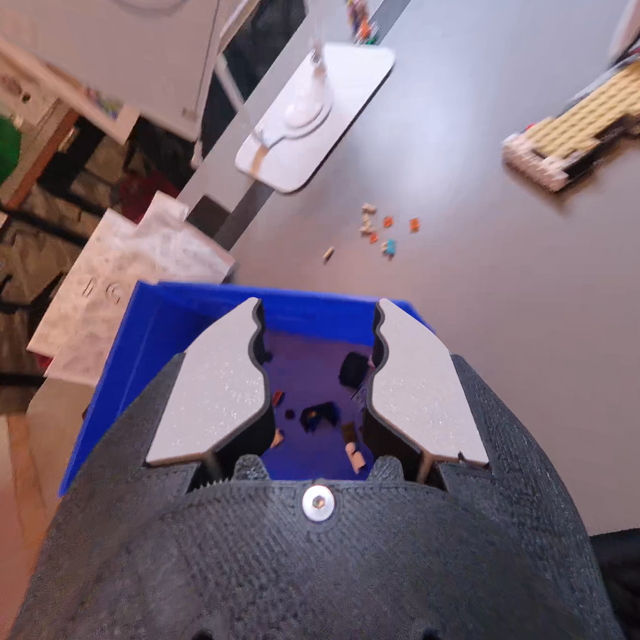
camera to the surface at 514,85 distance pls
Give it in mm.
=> 274 mm.
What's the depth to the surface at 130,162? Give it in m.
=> 2.100 m.
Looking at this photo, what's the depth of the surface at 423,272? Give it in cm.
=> 26.5 cm.
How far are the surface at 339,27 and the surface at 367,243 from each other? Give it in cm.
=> 38.5 cm.
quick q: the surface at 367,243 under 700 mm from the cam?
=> Yes.
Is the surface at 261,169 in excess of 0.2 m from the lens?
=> Yes.
